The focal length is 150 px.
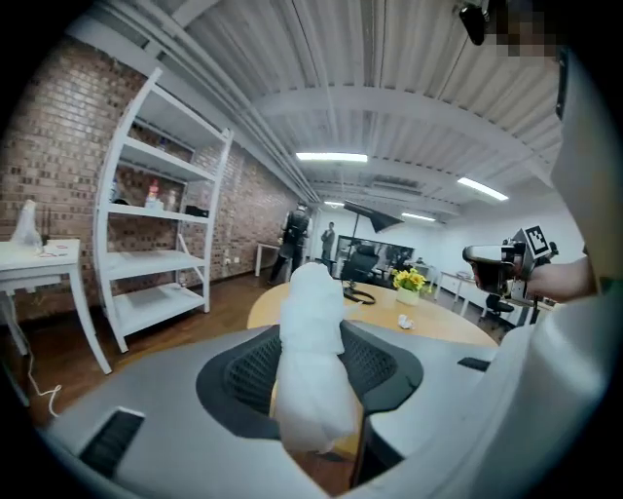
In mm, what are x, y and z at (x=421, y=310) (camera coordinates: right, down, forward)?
(552, 302, 608)

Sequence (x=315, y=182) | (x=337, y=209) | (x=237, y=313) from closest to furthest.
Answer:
(x=237, y=313)
(x=315, y=182)
(x=337, y=209)

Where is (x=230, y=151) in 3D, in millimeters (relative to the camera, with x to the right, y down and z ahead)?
(-1269, -1561, 1913)

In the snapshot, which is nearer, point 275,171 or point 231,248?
point 231,248

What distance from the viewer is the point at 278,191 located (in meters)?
3.662

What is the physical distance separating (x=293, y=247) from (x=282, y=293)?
2226 millimetres

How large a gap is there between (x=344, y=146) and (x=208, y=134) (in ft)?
8.254

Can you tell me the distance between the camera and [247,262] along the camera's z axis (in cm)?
294.5

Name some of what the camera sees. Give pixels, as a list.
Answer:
- paper wad (313, 361)

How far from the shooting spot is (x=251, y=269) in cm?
312.0

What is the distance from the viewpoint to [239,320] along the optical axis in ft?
4.682

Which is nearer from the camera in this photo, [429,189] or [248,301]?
[248,301]

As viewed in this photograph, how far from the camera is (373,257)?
215.8 centimetres

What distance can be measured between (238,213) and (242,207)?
16.2cm

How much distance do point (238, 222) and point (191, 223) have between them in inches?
36.26

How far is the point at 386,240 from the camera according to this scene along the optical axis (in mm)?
5550

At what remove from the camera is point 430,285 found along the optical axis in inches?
179.69

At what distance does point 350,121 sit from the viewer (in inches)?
74.01
